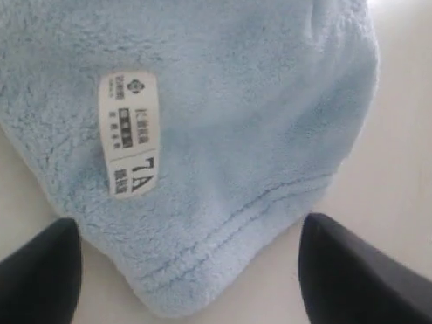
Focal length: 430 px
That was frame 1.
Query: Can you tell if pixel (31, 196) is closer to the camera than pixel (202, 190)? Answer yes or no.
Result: yes
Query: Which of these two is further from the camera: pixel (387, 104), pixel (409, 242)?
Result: pixel (387, 104)
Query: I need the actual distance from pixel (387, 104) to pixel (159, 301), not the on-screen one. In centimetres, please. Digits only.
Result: 28
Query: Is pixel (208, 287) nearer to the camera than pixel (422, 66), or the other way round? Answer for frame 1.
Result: pixel (208, 287)
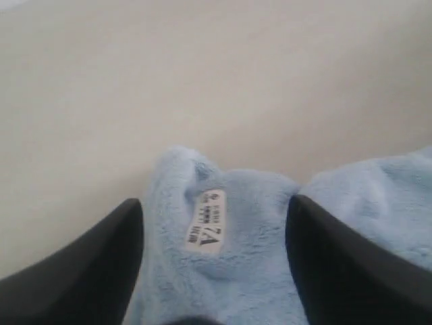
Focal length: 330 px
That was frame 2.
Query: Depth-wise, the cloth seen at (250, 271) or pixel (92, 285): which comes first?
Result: pixel (92, 285)
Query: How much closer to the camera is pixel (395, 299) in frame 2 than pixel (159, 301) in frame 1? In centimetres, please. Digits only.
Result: 11
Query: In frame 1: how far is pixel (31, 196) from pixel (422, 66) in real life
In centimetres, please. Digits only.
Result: 42
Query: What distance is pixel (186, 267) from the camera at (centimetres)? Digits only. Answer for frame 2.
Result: 17
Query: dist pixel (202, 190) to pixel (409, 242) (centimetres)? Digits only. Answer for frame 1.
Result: 20
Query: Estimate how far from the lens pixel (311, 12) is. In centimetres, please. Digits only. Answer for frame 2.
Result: 33
